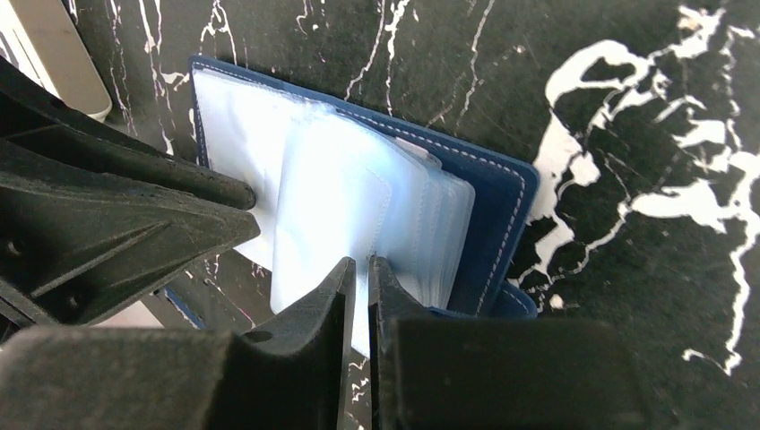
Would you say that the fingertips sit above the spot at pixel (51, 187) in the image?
No.
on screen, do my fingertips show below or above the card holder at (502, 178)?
The fingertips appear below the card holder at (502, 178) in the shot.
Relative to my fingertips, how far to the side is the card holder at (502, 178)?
About 1.7 in to the right.
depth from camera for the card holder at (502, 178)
Roughly 4.5 in.
